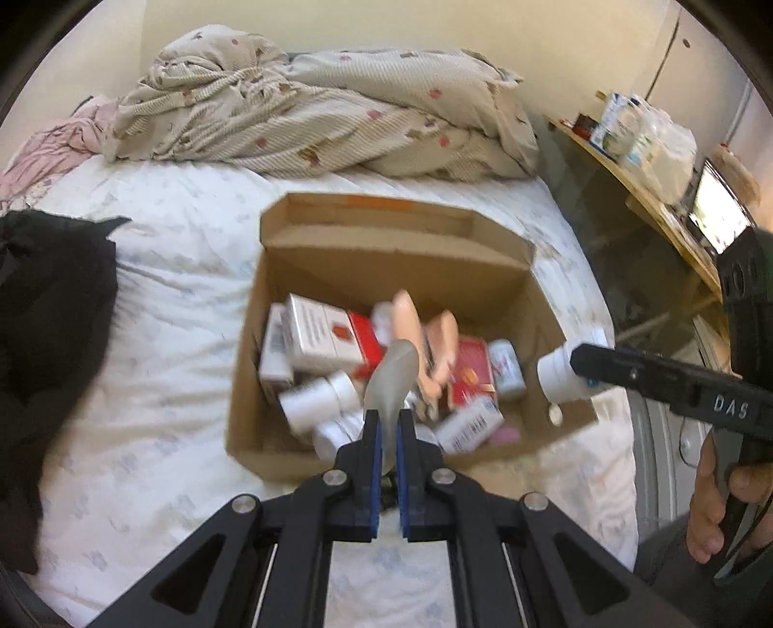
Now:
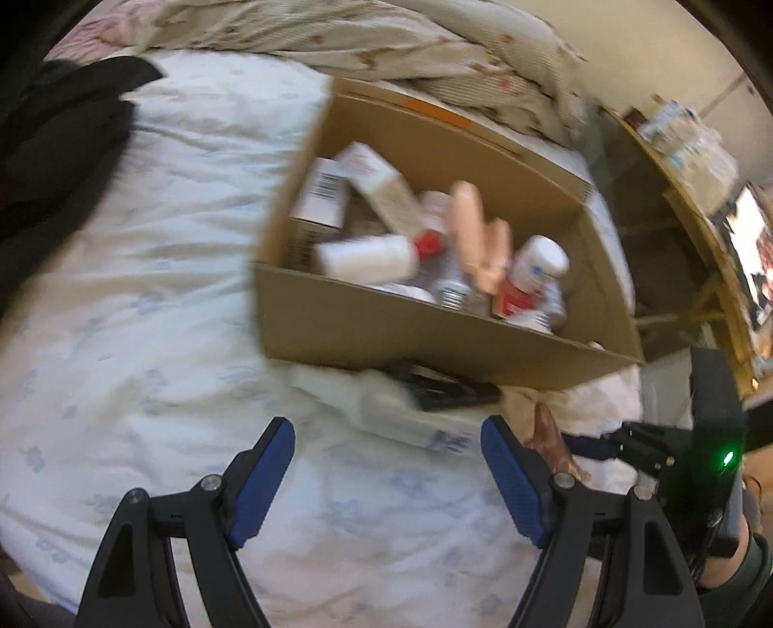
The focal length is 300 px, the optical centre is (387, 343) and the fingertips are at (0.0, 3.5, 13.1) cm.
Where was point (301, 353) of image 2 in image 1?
[286, 478]
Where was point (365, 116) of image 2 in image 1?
[297, 259]
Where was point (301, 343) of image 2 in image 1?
[281, 474]
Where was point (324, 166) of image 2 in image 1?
[277, 314]
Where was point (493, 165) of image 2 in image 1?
[425, 267]
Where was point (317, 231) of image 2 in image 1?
[279, 382]
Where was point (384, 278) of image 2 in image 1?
[334, 414]
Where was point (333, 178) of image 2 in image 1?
[284, 326]
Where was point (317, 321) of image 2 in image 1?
[284, 466]
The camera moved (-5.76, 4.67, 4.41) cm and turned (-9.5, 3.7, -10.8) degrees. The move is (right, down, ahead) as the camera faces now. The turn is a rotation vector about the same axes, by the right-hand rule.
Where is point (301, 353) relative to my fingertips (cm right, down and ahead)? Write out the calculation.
Same point in image 1: (286, 478)
Lens distortion: too large to triangulate
Estimated depth: about 17.0 cm
Right of the camera = (x - centre x) * depth / focal length = (301 - 387) * 17.0 / 300 = -4.9 cm
Down from the camera = (y - centre y) * depth / focal length = (353 - 343) * 17.0 / 300 = 0.6 cm
Offset = (right, down, depth) - fingertips = (-4.9, 0.6, 17.0) - (0.0, 3.5, 13.1) = (-4.9, -2.9, 3.9) cm
Between the fingers? no
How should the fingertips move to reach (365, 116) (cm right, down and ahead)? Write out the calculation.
Same point in image 1: (297, 259)
Lens distortion: significant, but it mostly cancels in the depth
With the camera's turn undone = (297, 259) rotated by (9.5, -3.7, 10.8) degrees = (292, 181)
Disparity in x = 292 - 365 = -73 px
Pixels from centre = 292 - 387 = -95 px
Depth = (focal length * move right - pixels from centre * move ahead) / disparity = (300 * (-5.76) - (-95) * 4.41) / (-73) = (-1728 - (-418.95)) / (-73) = -1309.05 / (-73) = 17.9 cm
Right of the camera: about -1.7 cm
Down from the camera: about -17.2 cm
Offset = (right, down, depth) - fingertips = (-1.7, -17.2, 17.9) - (0.0, 3.5, 13.1) = (-1.7, -20.7, 4.8) cm
Between the fingers? no
